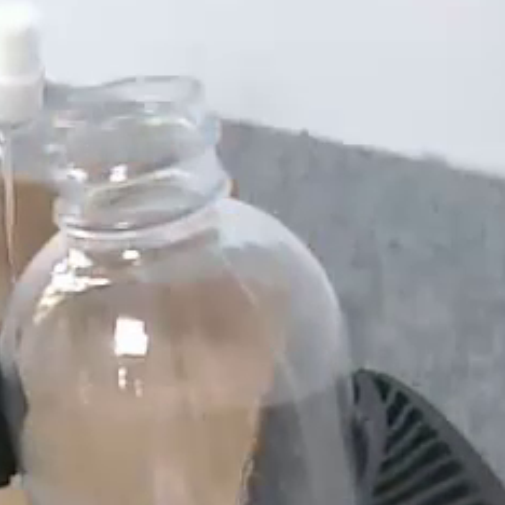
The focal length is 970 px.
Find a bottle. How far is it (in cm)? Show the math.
Position in the image: (173, 350)
Edges: (7, 394), (347, 381)
Apparent size = sqrt((347 - 7)^2 + (394 - 381)^2) = 340 px
True size ≈ 4.1 cm
Depth = focal length * true size / apparent size = 970 * 4.1 / 340 = 11.7 cm
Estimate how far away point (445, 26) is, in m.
0.484
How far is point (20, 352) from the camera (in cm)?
11.6
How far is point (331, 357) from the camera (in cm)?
12.0
